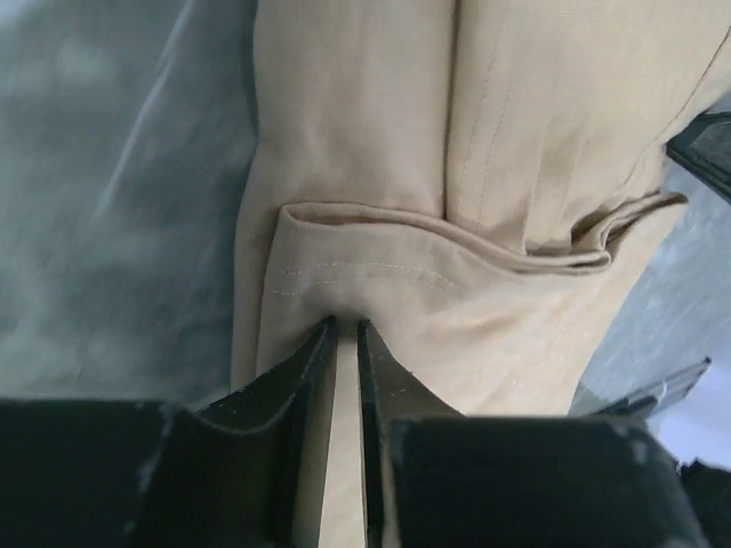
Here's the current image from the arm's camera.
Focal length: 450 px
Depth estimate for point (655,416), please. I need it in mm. Roughly 635 mm.
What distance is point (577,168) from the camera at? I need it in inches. Roughly 6.9 in.
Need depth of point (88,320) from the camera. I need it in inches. Roughly 4.2 in.
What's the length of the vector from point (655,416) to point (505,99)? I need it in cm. Roughly 67.1 cm.
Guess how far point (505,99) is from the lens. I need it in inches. Roughly 5.4 in.
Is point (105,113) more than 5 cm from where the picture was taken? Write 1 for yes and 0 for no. 1
